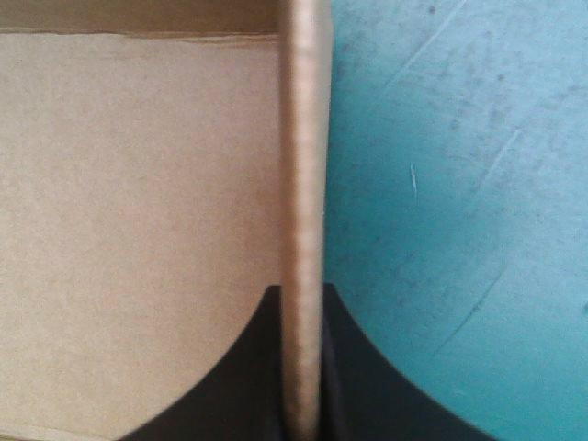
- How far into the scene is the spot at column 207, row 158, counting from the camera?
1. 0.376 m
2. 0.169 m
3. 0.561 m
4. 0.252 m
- 2
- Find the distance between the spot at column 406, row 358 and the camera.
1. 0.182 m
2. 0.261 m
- 1
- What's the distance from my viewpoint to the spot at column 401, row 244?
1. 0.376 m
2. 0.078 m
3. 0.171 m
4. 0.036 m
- 3
